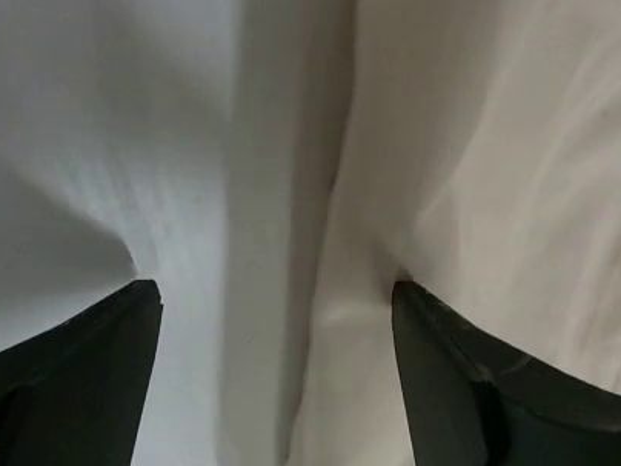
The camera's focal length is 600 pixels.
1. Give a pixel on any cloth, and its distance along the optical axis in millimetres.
(549, 82), 168 millimetres
